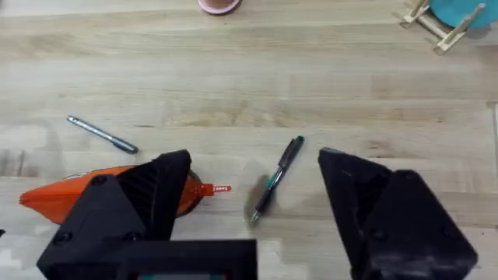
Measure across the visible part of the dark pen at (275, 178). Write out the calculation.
Actual size ~ 14.6 cm
Edge pixels: (251, 223), (300, 135)
Apparent size = sqrt((300 - 251)**2 + (223 - 135)**2) = 101 px
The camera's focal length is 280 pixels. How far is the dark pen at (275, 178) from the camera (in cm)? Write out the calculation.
Depth = focal length * actual size / apparent size = 280 * 14.6 / 101 = 40.5 cm
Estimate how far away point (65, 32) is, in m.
0.545
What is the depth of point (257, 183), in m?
0.422
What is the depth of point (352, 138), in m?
0.422
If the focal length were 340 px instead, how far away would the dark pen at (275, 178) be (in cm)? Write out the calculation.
Depth = focal length * actual size / apparent size = 340 * 14.6 / 101 = 49.1 cm
